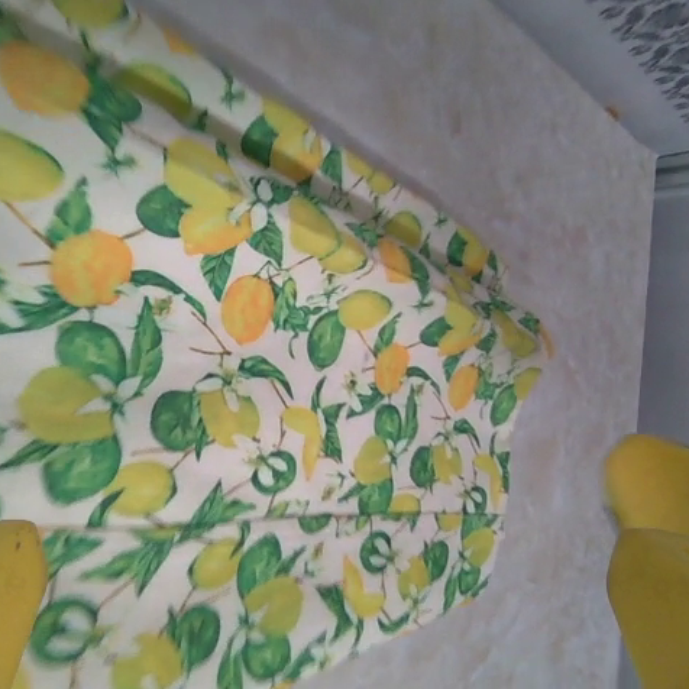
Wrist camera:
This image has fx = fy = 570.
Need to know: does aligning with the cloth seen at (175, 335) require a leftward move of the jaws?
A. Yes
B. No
A
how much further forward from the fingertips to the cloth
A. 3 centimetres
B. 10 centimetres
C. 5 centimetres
B
